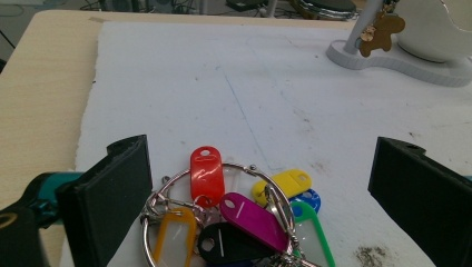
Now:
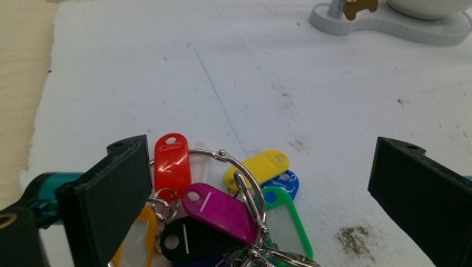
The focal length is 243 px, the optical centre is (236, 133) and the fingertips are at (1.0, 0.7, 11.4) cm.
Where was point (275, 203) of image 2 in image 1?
[301, 217]
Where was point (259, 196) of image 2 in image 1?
[288, 208]
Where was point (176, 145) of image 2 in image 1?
[210, 157]
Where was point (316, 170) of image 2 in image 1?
[335, 191]
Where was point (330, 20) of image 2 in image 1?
[346, 55]
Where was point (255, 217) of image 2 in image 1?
[286, 227]
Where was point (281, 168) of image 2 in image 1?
[303, 186]
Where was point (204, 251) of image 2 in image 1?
[237, 256]
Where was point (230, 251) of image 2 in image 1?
[261, 258]
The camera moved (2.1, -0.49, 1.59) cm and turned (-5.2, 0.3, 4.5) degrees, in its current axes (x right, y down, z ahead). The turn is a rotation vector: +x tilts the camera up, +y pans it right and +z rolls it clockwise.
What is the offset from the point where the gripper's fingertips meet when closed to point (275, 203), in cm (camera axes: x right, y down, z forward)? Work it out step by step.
Same point in image 1: (301, 217)
Lens distortion: small
With the camera's turn undone = (301, 217) rotated by (5.2, -0.3, -4.5) degrees = (303, 188)
Disparity in x = 303 - 275 = 28 px
Pixels from centre = 303 - 236 = 67 px
Depth = (focal length · move right - pixels from centre · move ahead) / disparity = (243 · 2.1 - 67 · 1.59) / 28 = (510.3 - 106.53) / 28 = 403.77 / 28 = 14.4 cm
Right of the camera = (x - centre x) · depth / focal length = (275 - 236) · 14.4 / 243 = 2.3 cm
Down from the camera = (y - centre y) · depth / focal length = (203 - 133) · 14.4 / 243 = 4.1 cm
Offset = (right, down, depth) - fingertips = (2.3, 4.1, 14.4) - (1.0, 0.7, 11.4) = (1.3, 3.4, 3.0) cm
Between the fingers? no
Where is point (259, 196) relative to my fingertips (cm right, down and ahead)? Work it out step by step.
Same point in image 1: (288, 208)
Lens distortion: small
With the camera's turn undone = (288, 208) rotated by (5.2, -0.3, -4.5) degrees = (290, 180)
Disparity in x = 290 - 259 = 31 px
Pixels from centre = 290 - 236 = 54 px
Depth = (focal length · move right - pixels from centre · move ahead) / disparity = (243 · 2.1 - 54 · 1.59) / 31 = (510.3 - 85.86) / 31 = 424.44 / 31 = 13.7 cm
Right of the camera = (x - centre x) · depth / focal length = (259 - 236) · 13.7 / 243 = 1.3 cm
Down from the camera = (y - centre y) · depth / focal length = (196 - 133) · 13.7 / 243 = 3.6 cm
Offset = (right, down, depth) - fingertips = (1.3, 3.6, 13.7) - (1.0, 0.7, 11.4) = (0.3, 2.9, 2.3) cm
Between the fingers? no
